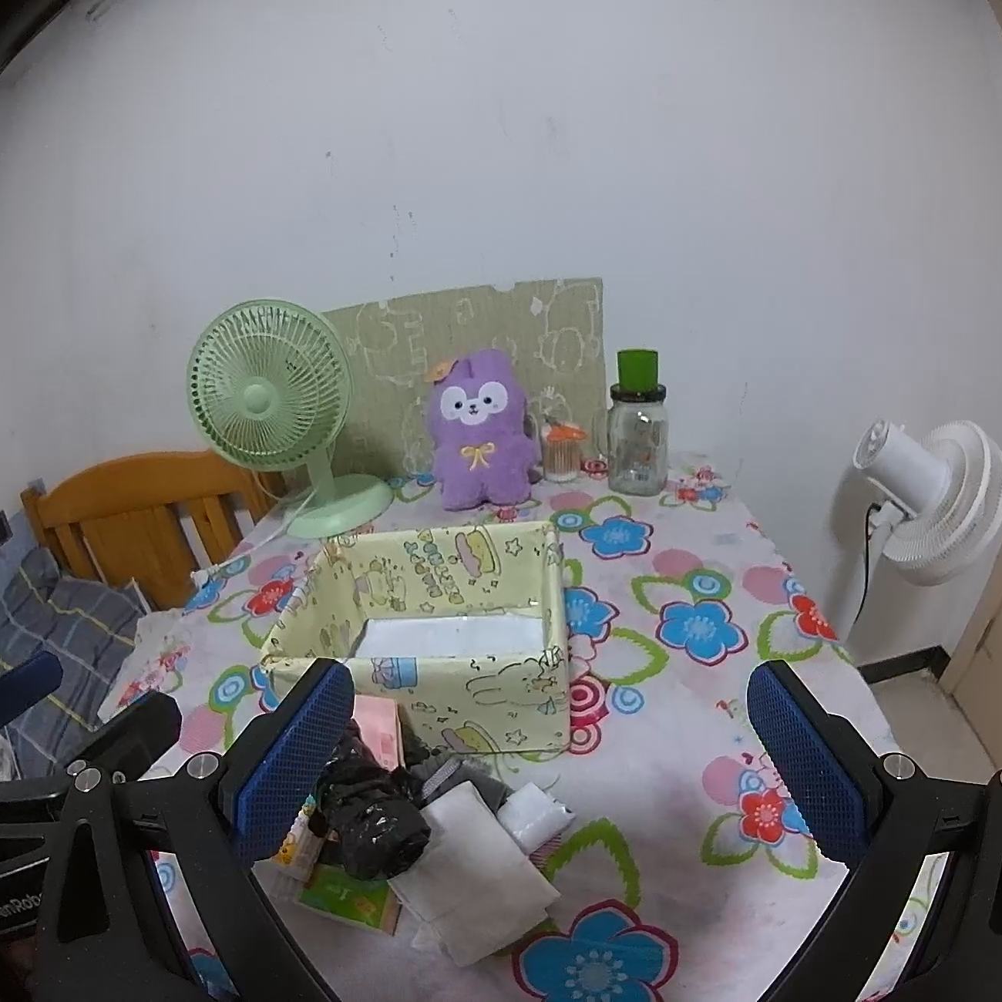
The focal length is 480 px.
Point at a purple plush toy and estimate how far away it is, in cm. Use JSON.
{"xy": [482, 450], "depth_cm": 59.3}
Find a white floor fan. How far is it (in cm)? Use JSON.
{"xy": [945, 485], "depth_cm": 53.8}
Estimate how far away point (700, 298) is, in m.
0.617
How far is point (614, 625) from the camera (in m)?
0.405
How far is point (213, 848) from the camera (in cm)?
4.4
